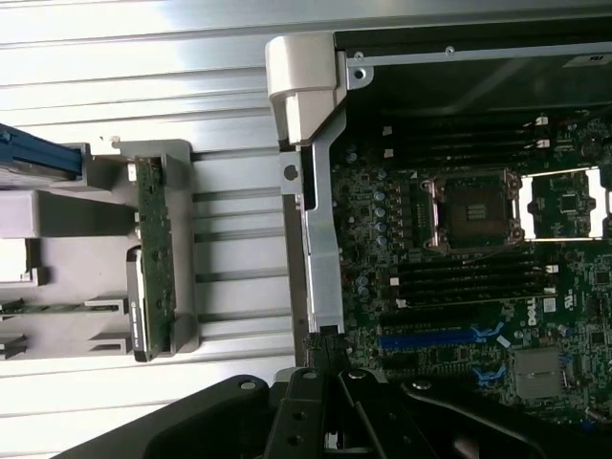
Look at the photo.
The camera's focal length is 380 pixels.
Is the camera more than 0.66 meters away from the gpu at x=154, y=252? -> nope
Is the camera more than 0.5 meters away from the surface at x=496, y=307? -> nope
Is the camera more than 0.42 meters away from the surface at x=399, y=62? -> nope
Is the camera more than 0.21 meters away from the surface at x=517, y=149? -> yep
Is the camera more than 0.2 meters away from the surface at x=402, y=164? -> yep
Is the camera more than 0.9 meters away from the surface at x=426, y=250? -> nope
